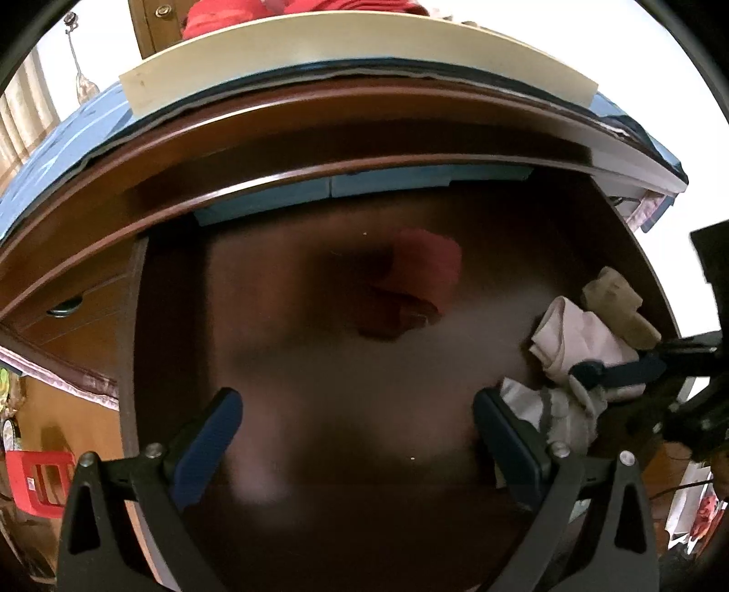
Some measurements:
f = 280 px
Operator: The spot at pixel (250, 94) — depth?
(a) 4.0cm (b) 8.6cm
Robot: (b) 8.6cm
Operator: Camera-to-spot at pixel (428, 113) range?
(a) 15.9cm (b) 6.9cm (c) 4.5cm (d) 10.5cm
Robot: (d) 10.5cm
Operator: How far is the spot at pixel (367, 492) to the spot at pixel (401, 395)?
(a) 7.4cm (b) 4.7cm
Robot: (a) 7.4cm
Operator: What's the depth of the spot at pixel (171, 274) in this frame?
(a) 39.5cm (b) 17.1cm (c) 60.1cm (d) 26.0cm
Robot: (b) 17.1cm
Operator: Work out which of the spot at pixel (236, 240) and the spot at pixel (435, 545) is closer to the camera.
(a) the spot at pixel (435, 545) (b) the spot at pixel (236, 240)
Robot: (a) the spot at pixel (435, 545)
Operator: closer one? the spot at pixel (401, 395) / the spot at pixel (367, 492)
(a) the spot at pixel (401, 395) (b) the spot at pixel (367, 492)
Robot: (b) the spot at pixel (367, 492)
